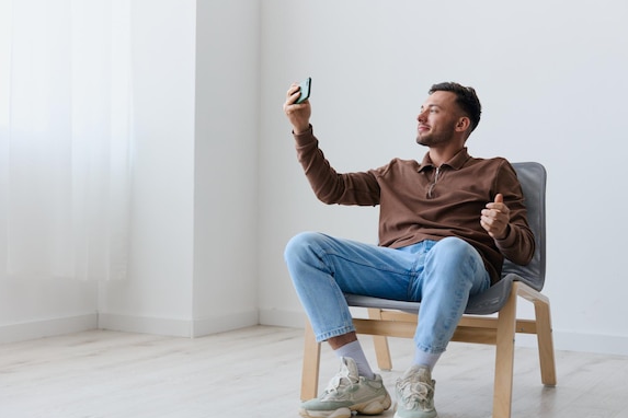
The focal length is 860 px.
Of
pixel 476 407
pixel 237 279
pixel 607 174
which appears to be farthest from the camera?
pixel 237 279

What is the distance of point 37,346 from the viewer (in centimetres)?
316

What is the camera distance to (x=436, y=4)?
3525 millimetres

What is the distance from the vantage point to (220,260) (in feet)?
12.0

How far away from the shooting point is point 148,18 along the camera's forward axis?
3579mm

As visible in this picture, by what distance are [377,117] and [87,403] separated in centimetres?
189

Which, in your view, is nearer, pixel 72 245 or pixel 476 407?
pixel 476 407

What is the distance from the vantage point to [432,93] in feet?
8.12

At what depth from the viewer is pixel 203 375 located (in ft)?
8.67

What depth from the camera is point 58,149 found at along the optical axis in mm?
3298

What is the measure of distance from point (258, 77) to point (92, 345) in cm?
143

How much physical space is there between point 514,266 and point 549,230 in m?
0.92

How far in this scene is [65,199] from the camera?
3.33 m

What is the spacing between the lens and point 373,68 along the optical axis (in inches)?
144

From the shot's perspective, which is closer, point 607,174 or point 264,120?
point 607,174

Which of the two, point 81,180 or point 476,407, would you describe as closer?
point 476,407

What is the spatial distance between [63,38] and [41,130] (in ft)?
1.20

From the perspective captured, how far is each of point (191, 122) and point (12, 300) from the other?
3.20ft

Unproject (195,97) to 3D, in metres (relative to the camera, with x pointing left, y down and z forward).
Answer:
(0.48, -0.45, 3.48)

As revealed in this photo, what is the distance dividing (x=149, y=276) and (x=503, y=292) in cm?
189

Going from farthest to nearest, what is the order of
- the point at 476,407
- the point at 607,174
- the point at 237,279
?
the point at 237,279
the point at 607,174
the point at 476,407

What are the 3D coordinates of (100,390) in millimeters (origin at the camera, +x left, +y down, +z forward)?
(594, 504, 2390)

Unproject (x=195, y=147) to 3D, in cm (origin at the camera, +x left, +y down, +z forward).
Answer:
(48, -25, 348)
